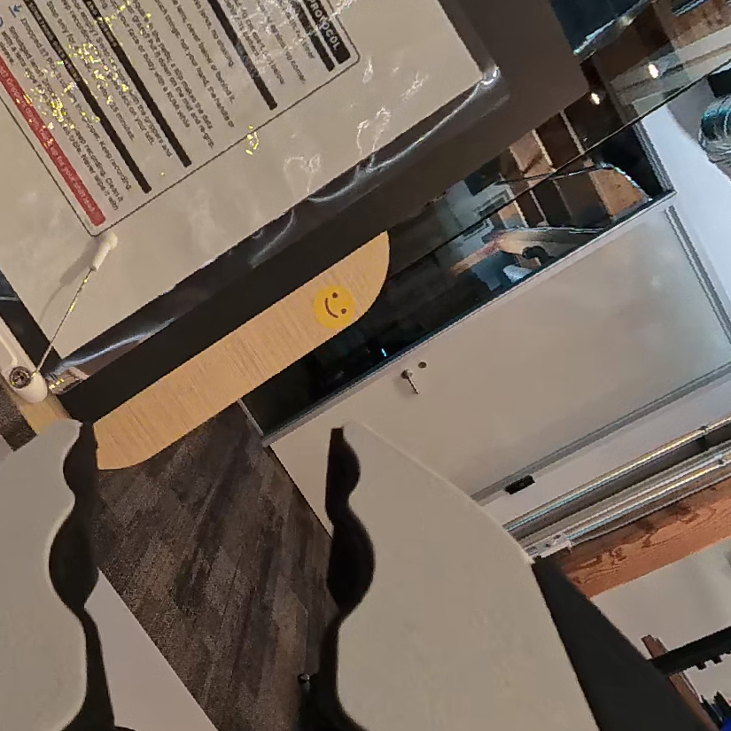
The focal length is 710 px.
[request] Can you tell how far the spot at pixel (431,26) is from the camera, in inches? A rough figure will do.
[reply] approximately 17 in
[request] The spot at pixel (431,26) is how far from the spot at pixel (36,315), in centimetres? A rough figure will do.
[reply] approximately 27 cm
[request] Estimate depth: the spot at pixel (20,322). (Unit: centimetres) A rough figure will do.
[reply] approximately 37 cm
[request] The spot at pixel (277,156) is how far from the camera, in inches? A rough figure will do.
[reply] approximately 16 in
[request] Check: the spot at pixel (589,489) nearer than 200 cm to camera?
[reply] no
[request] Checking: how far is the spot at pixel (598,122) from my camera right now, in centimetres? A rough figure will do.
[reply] approximately 381 cm
